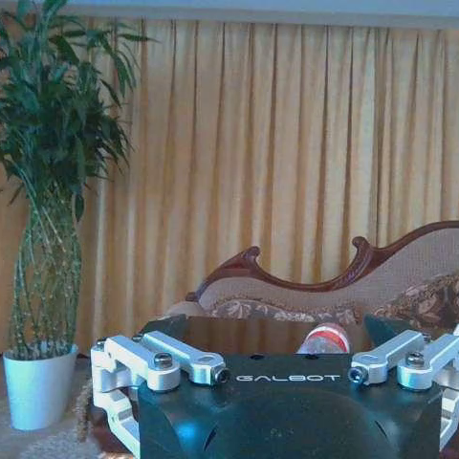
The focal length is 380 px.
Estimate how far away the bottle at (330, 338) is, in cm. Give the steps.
Real size ≈ 6.1 cm
Endpoints: (305, 338), (347, 338)
Size in the image = 347 - 305 = 42 px
Depth = focal length × real size / size in the image = 380 × 6.1 / 42 = 55.2 cm
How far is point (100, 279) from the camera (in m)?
2.481
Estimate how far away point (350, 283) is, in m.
1.959
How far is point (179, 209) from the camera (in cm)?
250.5
